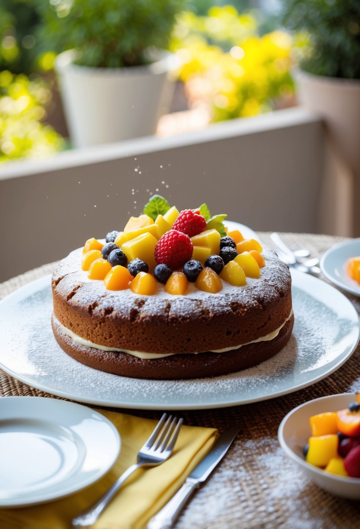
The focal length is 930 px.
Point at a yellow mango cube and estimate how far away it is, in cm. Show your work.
Position in the image: (137, 234)
Edge pixels: (114, 241), (158, 228)
Size in the image = √((158 − 114)² + (241 − 228)²) = 46 px
Real size ≈ 4.2 cm
Depth = focal length × real size / size in the image = 930 × 4.2 / 46 = 84.9 cm
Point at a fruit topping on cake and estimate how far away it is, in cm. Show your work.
Position in the image: (173, 253)
Edge pixels: (83, 253), (262, 250)
Size in the image = √((262 − 83)² + (253 − 250)²) = 179 px
Real size ≈ 15.9 cm
Depth = focal length × real size / size in the image = 930 × 15.9 / 179 = 82.6 cm
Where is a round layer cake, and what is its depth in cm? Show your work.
Position in the image: (172, 323)
Edge pixels: (54, 323), (292, 323)
Size in the image = 292 − 54 = 238 px
Real size ≈ 20.2 cm
Depth = focal length × real size / size in the image = 930 × 20.2 / 238 = 78.9 cm
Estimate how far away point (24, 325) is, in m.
0.86
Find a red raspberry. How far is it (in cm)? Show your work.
Position in the image: (173, 249)
Edge pixels: (157, 262), (188, 236)
Size in the image = √((188 − 157)² + (262 − 236)²) = 40 px
Real size ≈ 3.5 cm
Depth = focal length × real size / size in the image = 930 × 3.5 / 40 = 81.4 cm
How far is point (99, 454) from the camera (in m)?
0.66
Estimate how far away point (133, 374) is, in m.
0.78
